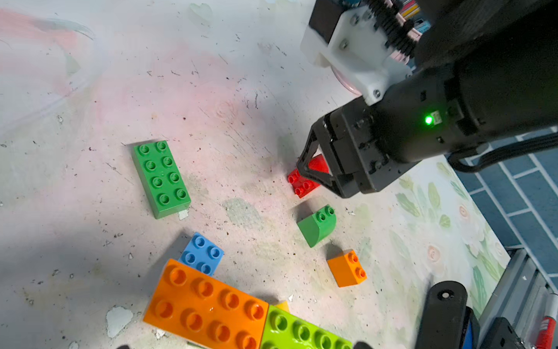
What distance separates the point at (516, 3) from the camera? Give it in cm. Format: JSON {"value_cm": 10.9}
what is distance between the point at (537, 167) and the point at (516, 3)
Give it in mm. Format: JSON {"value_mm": 573}
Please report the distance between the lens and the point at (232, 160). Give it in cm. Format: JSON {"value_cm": 29.6}
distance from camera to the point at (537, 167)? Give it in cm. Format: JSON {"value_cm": 54.0}
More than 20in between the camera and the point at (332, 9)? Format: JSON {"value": false}
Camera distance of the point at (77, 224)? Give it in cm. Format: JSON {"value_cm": 18.8}
